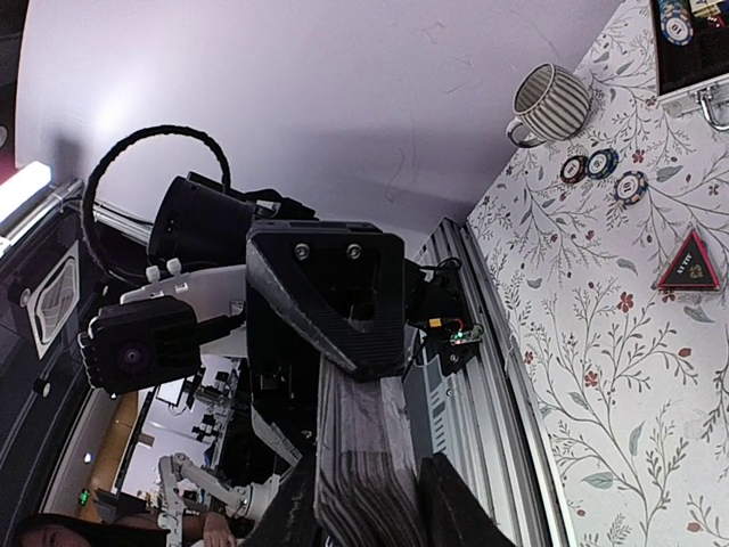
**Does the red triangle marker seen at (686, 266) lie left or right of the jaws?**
right

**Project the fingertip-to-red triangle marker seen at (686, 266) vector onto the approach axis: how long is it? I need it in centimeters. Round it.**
16 cm

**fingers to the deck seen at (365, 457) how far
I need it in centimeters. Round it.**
2 cm

